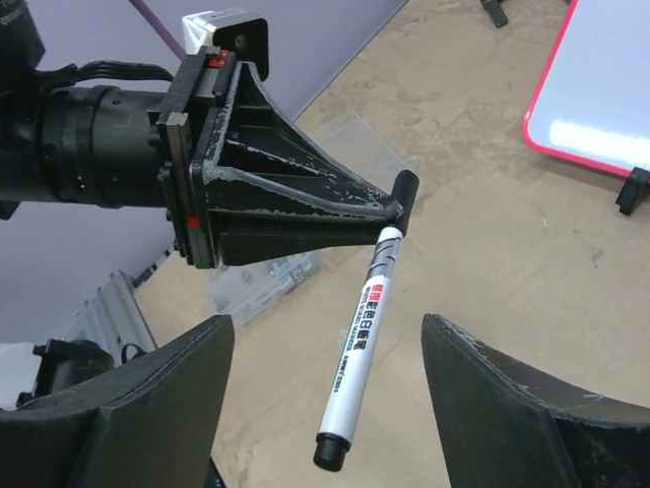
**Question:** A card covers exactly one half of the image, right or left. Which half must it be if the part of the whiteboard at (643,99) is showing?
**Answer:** left

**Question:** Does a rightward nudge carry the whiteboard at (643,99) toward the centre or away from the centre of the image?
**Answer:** away from the centre

